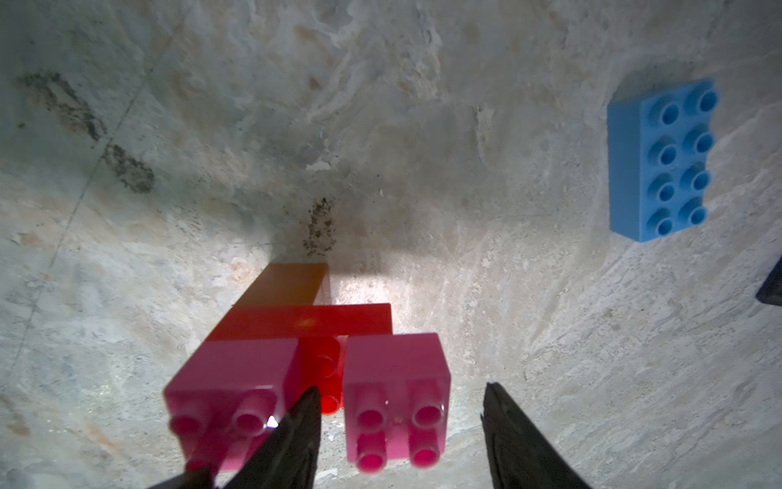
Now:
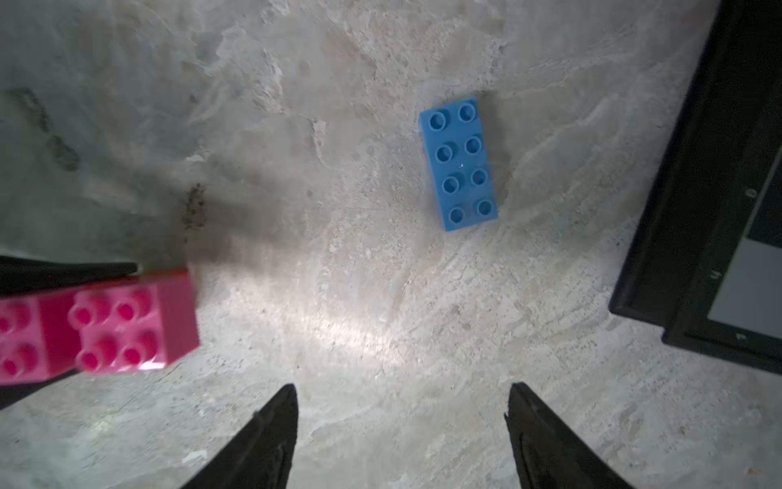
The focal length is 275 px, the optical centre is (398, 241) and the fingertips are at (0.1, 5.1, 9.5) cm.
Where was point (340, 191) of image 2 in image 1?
[502, 197]
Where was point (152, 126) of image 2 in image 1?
[256, 125]
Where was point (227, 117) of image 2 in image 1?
[363, 107]
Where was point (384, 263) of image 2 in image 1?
[541, 274]
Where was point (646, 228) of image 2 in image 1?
out of view
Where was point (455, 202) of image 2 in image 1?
[667, 211]
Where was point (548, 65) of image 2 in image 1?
[775, 25]
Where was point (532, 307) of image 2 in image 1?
[683, 302]
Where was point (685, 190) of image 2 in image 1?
out of view
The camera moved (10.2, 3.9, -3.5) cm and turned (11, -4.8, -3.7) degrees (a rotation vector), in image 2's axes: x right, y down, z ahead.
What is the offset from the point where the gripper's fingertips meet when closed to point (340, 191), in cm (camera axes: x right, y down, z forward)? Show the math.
In image 1: (502, 197)
Lens distortion: small
Corrected for the turn = (502, 197) rotated by (-11, 4.8, 3.7) degrees = (529, 257)
Shift in x = 529 - 340 = 189 px
Pixels from centre = 529 - 398 = 131 px
Depth = (focal length * move right - pixels from centre * move ahead) / shift = (275 * 10.2 - 131 * (-3.5)) / 189 = (2805 - (-458.5)) / 189 = 3263.5 / 189 = 17.3 cm
Right of the camera ≈ -3.6 cm
Down from the camera ≈ -2.9 cm
From the fingertips = (right, down, depth) - fingertips = (-3.6, -2.9, 17.3) - (0.1, 5.1, 9.5) = (-3.7, -8.0, 7.8) cm
Is that point where the fingertips would close? no
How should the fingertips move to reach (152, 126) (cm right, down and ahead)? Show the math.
In image 1: (256, 125)
Lens distortion: small
Corrected for the turn = (256, 125) rotated by (-11, 4.8, 3.7) degrees = (297, 179)
Shift in x = 297 - 152 = 145 px
Pixels from centre = 297 - 398 = -101 px
Depth = (focal length * move right - pixels from centre * move ahead) / shift = (275 * 10.2 - (-101) * (-3.5)) / 145 = (2805 - 353.5) / 145 = 2451.5 / 145 = 16.9 cm
Right of the camera ≈ -15.2 cm
Down from the camera ≈ -6.6 cm
From the fingertips = (right, down, depth) - fingertips = (-15.2, -6.6, 16.9) - (0.1, 5.1, 9.5) = (-15.3, -11.7, 7.4) cm
Is that point where the fingertips would close? no
